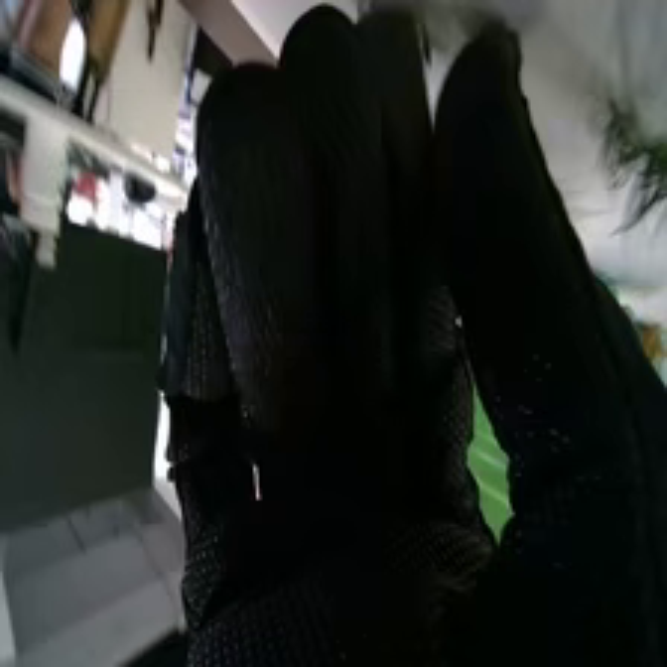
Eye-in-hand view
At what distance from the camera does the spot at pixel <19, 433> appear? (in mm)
The depth is 596 millimetres.
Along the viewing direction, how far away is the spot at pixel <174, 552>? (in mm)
It's roughly 3077 millimetres from the lens.
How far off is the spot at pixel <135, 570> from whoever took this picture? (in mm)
Roughly 2821 millimetres.
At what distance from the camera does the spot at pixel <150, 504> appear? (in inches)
The camera is 133.2 inches from the spot at pixel <150, 504>.
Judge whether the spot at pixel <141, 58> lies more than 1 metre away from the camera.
yes
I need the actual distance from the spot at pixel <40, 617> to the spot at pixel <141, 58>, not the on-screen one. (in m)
~2.252 metres
